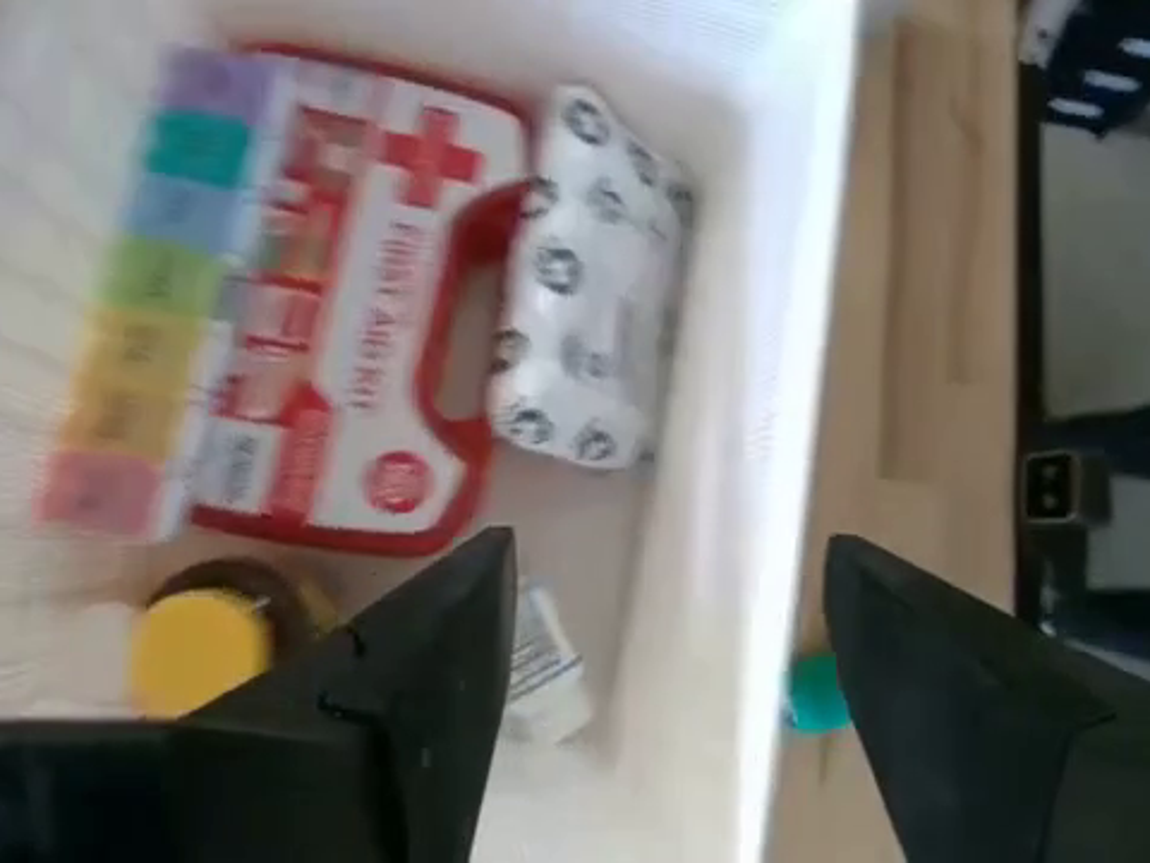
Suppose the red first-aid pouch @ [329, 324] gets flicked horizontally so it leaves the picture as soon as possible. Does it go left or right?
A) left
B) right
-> A) left
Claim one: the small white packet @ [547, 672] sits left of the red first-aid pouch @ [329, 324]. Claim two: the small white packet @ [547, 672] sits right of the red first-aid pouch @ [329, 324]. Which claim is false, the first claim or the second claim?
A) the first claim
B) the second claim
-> A) the first claim
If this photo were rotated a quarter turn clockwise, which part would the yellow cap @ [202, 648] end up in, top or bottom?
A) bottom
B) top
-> B) top
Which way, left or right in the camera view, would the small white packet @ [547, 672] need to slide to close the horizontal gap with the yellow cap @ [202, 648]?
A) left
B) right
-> A) left
